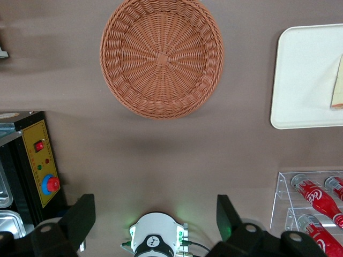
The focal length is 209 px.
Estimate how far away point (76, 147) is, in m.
0.625
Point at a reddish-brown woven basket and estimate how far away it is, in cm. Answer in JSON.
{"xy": [160, 56], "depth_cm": 52.3}
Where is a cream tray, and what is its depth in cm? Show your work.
Position in the image: (300, 79)
Edge pixels: (306, 25), (306, 127)
Apparent span = 127 - 25 = 102 px
Actual span ≈ 26.9 cm
Distance = focal length × actual span / apparent span = 209 × 26.9 / 102 = 55.1 cm
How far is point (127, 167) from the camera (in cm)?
64.8
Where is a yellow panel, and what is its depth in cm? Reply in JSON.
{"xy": [40, 166], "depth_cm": 55.9}
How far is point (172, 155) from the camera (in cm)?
63.3
